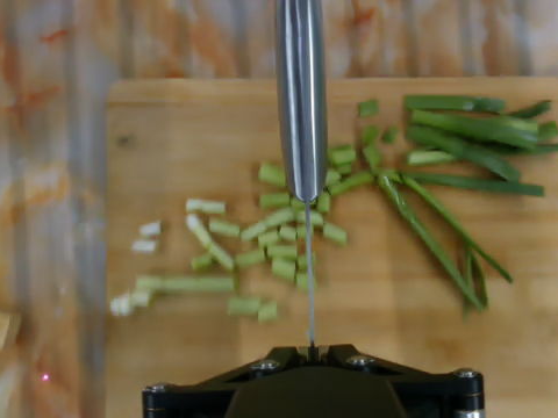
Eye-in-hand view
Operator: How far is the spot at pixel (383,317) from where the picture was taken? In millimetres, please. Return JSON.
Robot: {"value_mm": 346}
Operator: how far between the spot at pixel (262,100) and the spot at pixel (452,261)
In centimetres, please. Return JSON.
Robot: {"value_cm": 17.3}
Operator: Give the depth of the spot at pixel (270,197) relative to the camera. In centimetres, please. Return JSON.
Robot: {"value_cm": 35.7}
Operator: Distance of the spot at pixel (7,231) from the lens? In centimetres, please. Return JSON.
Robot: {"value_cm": 38.1}
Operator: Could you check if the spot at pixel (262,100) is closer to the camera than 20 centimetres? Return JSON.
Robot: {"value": false}
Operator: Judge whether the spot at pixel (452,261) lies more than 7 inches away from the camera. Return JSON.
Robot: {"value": true}
